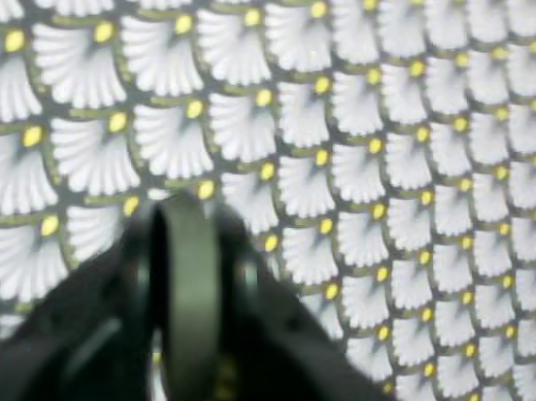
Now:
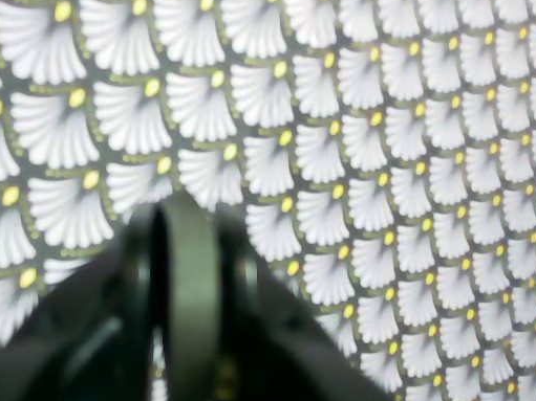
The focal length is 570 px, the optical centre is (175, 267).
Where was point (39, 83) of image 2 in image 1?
[63, 15]
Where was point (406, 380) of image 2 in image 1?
[438, 348]
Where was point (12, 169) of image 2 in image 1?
[34, 107]
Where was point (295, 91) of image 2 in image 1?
[330, 37]
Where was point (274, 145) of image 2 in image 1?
[308, 93]
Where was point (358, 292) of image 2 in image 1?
[391, 254]
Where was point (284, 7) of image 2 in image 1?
out of view
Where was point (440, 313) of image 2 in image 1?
[473, 279]
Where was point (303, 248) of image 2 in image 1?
[336, 205]
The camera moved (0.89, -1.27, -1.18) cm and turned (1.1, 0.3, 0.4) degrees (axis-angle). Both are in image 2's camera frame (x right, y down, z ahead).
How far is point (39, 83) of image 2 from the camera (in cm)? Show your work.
In image 1: (63, 15)
Lens distortion: small
Corrected for the turn = (63, 15) rotated by (-1.1, -0.3, -0.4) degrees = (59, 29)
Parallax in y = 29 - 83 = -54 px
Pixels from centre = 29 - 267 = -238 px
Depth = (focal length × move down - pixels from centre × move ahead) / parallax = (570 × (-1.27) - (-238) × (-1.18)) / (-54) = (-723.9 - 280.84) / (-54) = -1004.74 / (-54) = 18.6 cm
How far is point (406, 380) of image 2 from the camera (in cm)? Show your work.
In image 1: (438, 348)
Lens distortion: small
Corrected for the turn = (438, 348) rotated by (-1.1, -0.3, -0.4) degrees = (436, 357)
Parallax in x = 436 - 406 = 30 px
Pixels from centre = 436 - 175 = 261 px
Depth = (focal length × move right - pixels from centre × move ahead) / parallax = (570 × 0.89 - 261 × (-1.18)) / 30 = (507.3 - (-307.98)) / 30 = 815.28 / 30 = 27.2 cm
